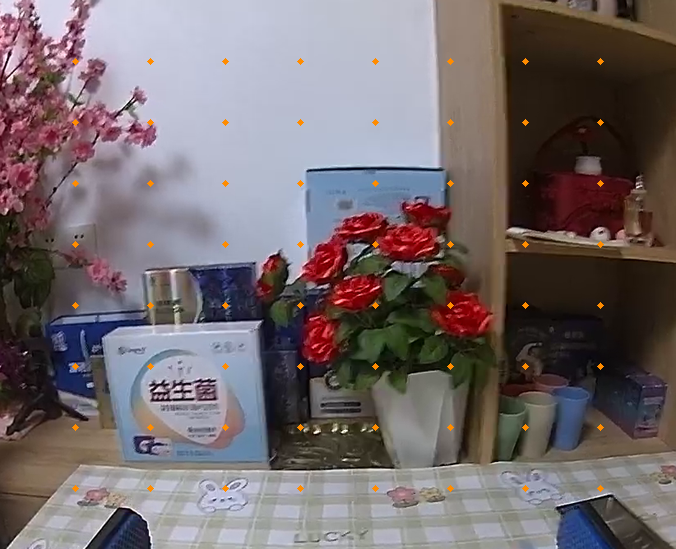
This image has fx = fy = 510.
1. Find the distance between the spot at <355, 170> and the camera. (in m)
0.974 metres.
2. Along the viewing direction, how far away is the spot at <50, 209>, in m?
1.065 metres.
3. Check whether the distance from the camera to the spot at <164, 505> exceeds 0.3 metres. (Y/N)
Y.
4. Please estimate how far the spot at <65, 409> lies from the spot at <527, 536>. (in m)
0.996 metres.
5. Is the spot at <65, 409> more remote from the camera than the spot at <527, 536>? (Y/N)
Y.
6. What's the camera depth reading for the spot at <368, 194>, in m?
0.977 metres.
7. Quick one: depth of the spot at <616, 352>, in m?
1.012 metres.
